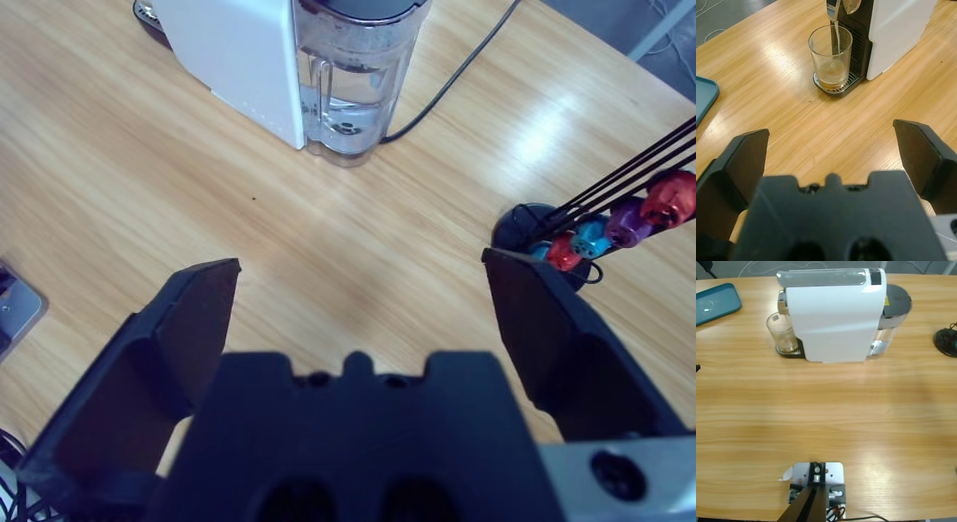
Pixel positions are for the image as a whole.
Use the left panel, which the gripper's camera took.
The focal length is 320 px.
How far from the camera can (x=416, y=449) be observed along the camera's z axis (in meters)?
0.04

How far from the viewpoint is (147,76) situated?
14.35 inches

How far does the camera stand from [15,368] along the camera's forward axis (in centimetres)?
27.8

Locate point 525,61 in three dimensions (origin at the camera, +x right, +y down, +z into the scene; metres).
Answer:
(0.224, -0.287, 0.426)

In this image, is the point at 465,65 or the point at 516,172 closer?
the point at 516,172

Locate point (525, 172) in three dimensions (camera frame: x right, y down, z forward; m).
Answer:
(0.199, -0.124, 0.383)

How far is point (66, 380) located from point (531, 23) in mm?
694

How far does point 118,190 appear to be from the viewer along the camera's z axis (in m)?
0.33

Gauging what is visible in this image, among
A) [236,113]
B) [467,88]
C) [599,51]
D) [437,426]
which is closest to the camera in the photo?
[437,426]

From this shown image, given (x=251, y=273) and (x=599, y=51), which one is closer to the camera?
(x=251, y=273)

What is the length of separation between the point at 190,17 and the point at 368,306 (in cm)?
30.2

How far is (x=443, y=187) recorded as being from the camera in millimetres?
368

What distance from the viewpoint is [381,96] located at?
0.28m

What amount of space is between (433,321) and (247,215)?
0.22 m

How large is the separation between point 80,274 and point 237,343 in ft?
0.54

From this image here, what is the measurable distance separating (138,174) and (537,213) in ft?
1.41

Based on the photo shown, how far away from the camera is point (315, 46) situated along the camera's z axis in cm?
23.4

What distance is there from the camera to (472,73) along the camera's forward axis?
412 millimetres

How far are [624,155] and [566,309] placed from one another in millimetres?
467

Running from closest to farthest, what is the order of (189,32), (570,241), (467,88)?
(570,241) → (189,32) → (467,88)

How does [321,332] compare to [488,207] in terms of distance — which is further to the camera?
[488,207]

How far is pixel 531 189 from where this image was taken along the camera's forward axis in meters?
0.38

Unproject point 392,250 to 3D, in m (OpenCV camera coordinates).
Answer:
(0.037, -0.029, 0.343)
